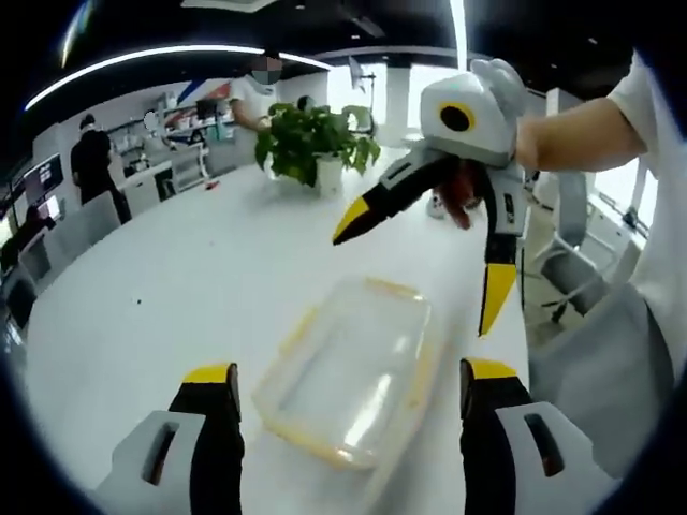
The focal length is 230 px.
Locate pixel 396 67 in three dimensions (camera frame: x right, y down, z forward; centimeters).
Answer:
(113.5, -459.5, 398.2)

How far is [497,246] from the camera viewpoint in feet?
0.43

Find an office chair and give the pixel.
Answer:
[564, 241]

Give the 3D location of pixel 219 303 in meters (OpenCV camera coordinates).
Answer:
(-0.193, 0.068, 0.295)

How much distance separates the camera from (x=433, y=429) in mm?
164

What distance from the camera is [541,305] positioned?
3.787 ft

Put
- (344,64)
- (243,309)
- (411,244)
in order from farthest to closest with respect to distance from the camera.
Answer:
(344,64)
(411,244)
(243,309)

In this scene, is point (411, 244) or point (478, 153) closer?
point (478, 153)

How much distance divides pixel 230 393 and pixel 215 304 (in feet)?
0.88

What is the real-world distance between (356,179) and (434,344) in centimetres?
68.5

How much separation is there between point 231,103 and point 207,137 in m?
2.71

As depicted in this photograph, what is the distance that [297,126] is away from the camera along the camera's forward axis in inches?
20.75

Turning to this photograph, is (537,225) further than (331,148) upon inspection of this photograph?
Yes

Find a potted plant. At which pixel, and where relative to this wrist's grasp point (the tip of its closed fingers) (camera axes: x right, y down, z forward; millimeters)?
[317, 145], offset (-83, -347, 423)

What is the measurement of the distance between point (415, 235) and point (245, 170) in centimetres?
95.9

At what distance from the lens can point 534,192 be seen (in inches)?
132.08

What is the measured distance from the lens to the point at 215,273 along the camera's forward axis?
1.148ft

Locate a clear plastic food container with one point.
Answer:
(349, 381)

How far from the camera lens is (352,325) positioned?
27.7 centimetres

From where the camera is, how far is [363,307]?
0.996ft
